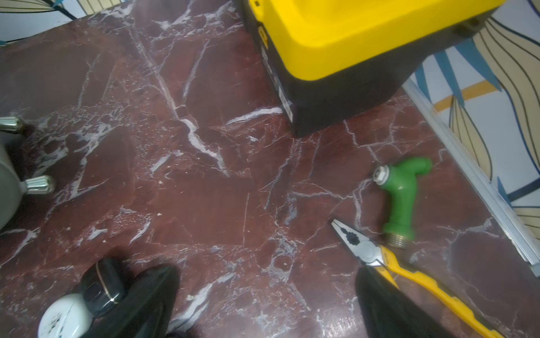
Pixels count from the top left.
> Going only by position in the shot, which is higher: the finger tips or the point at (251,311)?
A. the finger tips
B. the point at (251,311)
A
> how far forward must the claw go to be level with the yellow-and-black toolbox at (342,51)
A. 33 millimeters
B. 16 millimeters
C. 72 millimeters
C
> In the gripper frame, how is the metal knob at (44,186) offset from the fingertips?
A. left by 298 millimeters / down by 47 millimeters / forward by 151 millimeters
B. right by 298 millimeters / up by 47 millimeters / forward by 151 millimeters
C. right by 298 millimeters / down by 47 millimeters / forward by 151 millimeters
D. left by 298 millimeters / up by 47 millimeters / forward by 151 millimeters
A
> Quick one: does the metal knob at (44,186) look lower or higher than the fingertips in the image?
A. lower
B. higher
B
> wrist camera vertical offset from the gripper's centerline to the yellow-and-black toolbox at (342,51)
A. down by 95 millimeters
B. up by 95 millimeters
B
